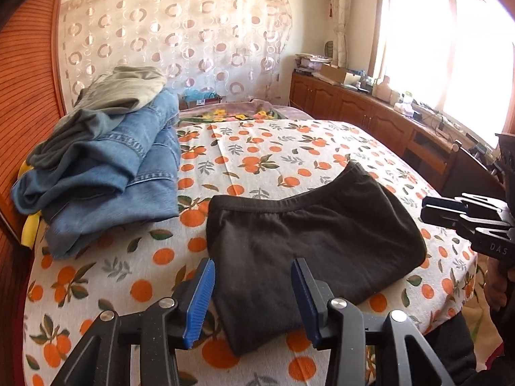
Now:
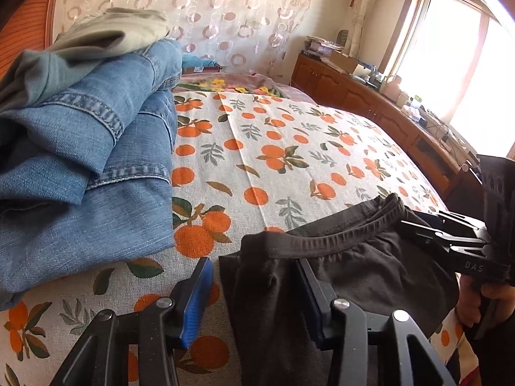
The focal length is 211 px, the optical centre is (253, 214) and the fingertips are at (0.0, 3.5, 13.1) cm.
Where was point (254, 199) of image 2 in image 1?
[233, 191]
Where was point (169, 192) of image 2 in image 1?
[174, 186]
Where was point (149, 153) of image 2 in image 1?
[161, 166]
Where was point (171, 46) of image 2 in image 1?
[168, 94]
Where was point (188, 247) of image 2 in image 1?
[189, 221]
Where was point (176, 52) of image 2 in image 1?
[172, 99]
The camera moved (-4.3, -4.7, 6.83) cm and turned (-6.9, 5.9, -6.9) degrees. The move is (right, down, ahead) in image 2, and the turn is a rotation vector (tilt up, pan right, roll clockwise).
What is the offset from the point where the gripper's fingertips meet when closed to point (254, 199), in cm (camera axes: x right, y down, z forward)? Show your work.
Same point in image 1: (233, 191)
Lens distortion: small
Without the rotation = (233, 191) rotated by (6.9, -5.9, 6.9) degrees = (215, 161)
Shift in x = 215 - 254 = -39 px
Pixels from centre = 215 - 253 = -38 px
Depth = (focal length · move right - pixels from centre · move ahead) / shift = (211 · (-4.3) - (-38) · 6.83) / (-39) = (-907.3 - (-259.54)) / (-39) = -647.76 / (-39) = 16.6 cm
Right of the camera = (x - centre x) · depth / focal length = (254 - 253) · 16.6 / 211 = 0.1 cm
Down from the camera = (y - centre y) · depth / focal length = (199 - 214) · 16.6 / 211 = -1.2 cm
From the fingertips = (right, down, depth) - fingertips = (0.1, -1.2, 16.6) - (0.0, 3.5, 13.1) = (0.1, -4.7, 3.5) cm
Between the fingers? no
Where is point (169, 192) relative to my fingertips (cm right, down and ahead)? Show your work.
Same point in image 1: (174, 186)
Lens distortion: small
Without the rotation = (174, 186) rotated by (6.9, -5.9, 6.9) degrees = (151, 146)
Shift in y = 146 - 192 = -46 px
Pixels from centre = 146 - 214 = -68 px
Depth = (focal length · move down - pixels from centre · move ahead) / shift = (211 · (-4.7) - (-68) · 6.83) / (-46) = (-991.7 - (-464.44)) / (-46) = -527.26 / (-46) = 11.5 cm
Right of the camera ≈ -4.9 cm
Down from the camera ≈ -1.3 cm
From the fingertips = (right, down, depth) - fingertips = (-4.9, -1.3, 11.5) - (0.0, 3.5, 13.1) = (-4.9, -4.8, -1.6) cm
Between the fingers? no
